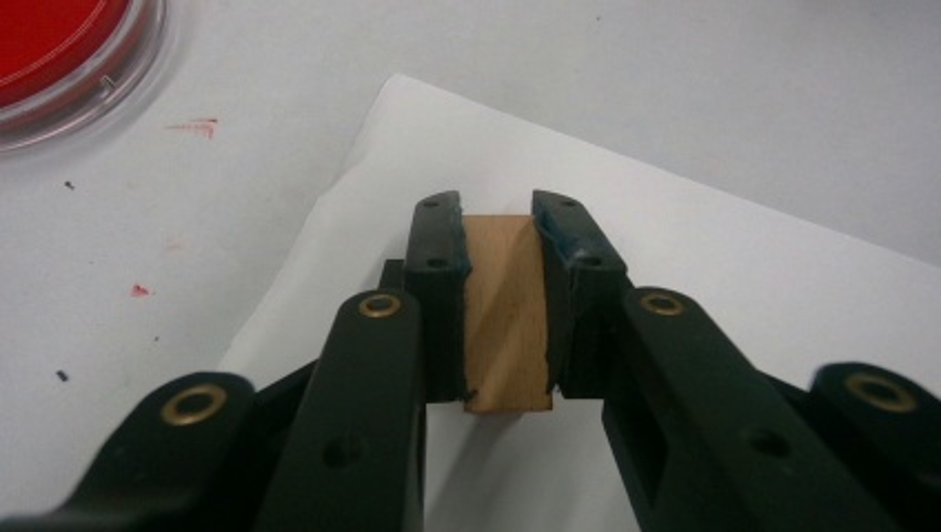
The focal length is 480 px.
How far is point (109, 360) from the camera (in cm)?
10.1
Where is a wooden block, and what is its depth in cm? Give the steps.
Pixel: (504, 291)
Edges: (499, 218), (509, 411)
Size in pixels = sqrt((509 - 499)**2 + (411 - 218)**2) = 193 px
Physical size ~ 3.7 cm
Depth = focal length * physical size / size in pixels = 480 * 3.7 / 193 = 9.2 cm
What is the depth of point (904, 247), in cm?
11.7
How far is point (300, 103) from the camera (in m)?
0.123
